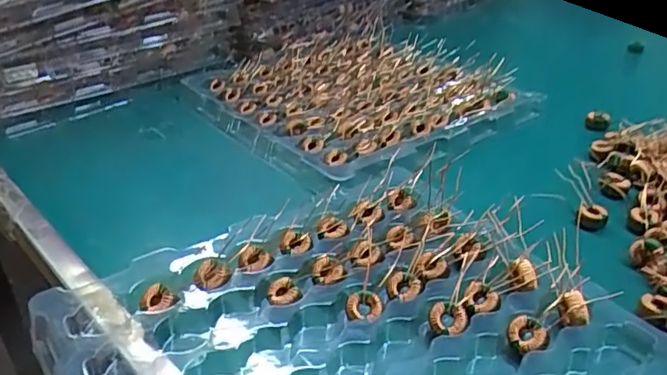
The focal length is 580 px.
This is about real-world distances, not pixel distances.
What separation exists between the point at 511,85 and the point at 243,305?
41.6 cm

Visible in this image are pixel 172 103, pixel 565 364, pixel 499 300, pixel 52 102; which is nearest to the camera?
pixel 565 364

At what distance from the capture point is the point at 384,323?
33.8cm

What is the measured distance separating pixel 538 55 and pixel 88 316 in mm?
535

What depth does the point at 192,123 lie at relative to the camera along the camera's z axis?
0.60 metres

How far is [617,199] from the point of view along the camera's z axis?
46.9 cm

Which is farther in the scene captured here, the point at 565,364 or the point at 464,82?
the point at 464,82

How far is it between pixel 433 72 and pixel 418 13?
0.33 m

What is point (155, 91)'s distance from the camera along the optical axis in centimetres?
67.1

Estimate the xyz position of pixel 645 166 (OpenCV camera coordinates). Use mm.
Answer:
(260, -18, 481)

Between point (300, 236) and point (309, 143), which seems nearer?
point (300, 236)

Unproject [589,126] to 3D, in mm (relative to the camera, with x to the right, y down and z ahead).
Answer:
(262, -62, 590)

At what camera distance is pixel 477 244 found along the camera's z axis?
389mm

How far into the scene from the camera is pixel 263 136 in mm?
552

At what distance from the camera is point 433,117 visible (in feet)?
1.88

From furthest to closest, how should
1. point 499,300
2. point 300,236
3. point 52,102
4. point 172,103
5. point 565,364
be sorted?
point 172,103 → point 52,102 → point 300,236 → point 499,300 → point 565,364

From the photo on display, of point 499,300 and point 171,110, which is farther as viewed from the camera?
point 171,110

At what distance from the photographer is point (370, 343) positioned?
0.32 metres

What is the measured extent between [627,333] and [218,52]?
55.8 centimetres

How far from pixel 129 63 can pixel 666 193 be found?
1.794 ft

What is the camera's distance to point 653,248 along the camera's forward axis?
393mm

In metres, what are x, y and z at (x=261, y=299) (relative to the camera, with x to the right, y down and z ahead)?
(-0.045, 0.069, 0.356)

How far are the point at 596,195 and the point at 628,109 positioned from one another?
172mm
